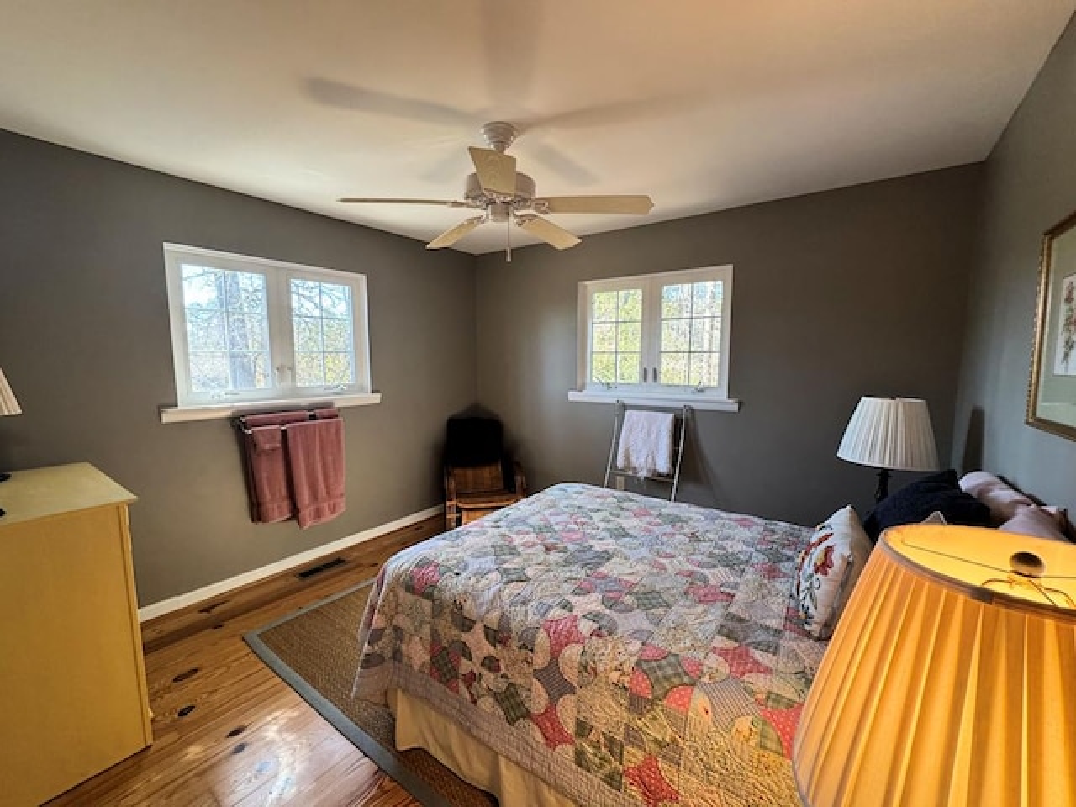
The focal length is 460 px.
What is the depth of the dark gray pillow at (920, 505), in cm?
142.0
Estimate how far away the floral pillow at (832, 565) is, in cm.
127.2
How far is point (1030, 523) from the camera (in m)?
1.133
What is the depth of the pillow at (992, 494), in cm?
146.7
